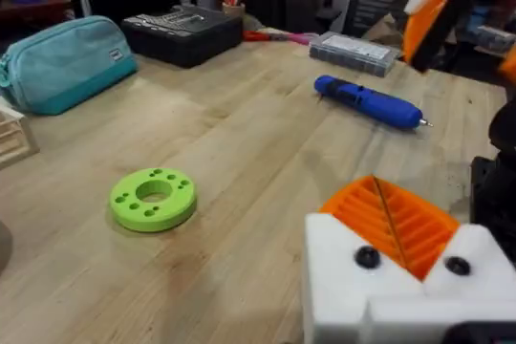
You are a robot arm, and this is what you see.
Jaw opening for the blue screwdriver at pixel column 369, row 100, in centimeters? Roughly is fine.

4 centimeters

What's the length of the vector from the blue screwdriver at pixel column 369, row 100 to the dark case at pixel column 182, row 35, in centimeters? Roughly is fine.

38 centimeters

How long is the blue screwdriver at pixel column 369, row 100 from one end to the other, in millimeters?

219 millimeters

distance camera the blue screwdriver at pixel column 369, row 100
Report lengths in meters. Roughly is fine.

0.60 meters

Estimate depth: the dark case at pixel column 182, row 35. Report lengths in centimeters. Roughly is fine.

67 centimeters

